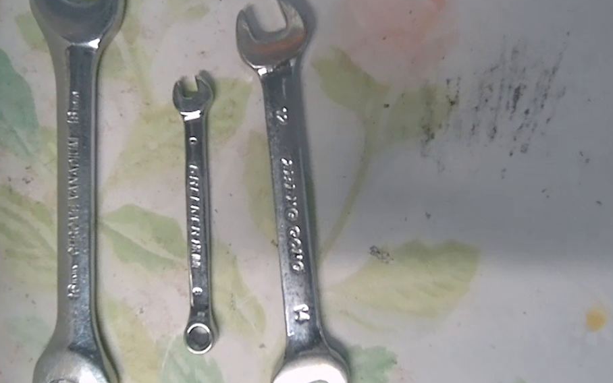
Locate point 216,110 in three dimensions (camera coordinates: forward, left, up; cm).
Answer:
(17.4, 3.5, 2.9)

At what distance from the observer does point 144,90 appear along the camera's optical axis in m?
0.175

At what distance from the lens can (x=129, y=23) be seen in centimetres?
17.3

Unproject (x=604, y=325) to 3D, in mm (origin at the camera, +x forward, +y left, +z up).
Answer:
(174, -110, -46)

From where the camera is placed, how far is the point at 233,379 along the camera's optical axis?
0.595ft

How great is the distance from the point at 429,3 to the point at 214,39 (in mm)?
81

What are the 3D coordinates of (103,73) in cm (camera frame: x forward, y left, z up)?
(17.5, 8.0, 4.3)

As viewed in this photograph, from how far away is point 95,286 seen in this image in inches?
7.13

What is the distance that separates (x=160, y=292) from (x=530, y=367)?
0.144m

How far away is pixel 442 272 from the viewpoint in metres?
0.175

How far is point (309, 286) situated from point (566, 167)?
103mm

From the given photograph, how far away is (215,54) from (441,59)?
8.5 centimetres

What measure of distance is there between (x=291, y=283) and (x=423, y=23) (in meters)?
0.103

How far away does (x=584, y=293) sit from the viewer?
0.173 m

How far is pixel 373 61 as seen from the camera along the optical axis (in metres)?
0.170

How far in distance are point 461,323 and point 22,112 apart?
0.617 ft

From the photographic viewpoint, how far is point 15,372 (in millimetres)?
185

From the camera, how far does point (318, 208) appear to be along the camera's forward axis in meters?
0.175
